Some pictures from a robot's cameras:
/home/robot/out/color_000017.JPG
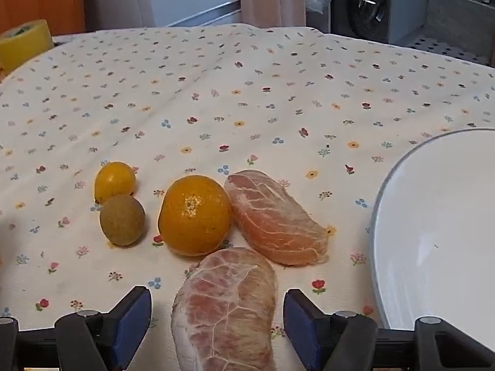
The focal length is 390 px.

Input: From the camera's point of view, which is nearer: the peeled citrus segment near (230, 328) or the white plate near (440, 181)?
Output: the peeled citrus segment
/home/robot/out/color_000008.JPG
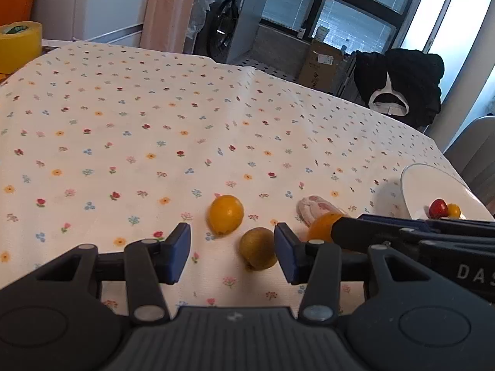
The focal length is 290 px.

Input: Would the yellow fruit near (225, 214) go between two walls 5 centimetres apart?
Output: yes
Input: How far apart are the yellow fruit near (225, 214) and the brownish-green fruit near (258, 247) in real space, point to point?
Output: 3.2 centimetres
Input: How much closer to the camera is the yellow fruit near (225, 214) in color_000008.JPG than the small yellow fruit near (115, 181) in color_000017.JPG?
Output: 3.9 centimetres
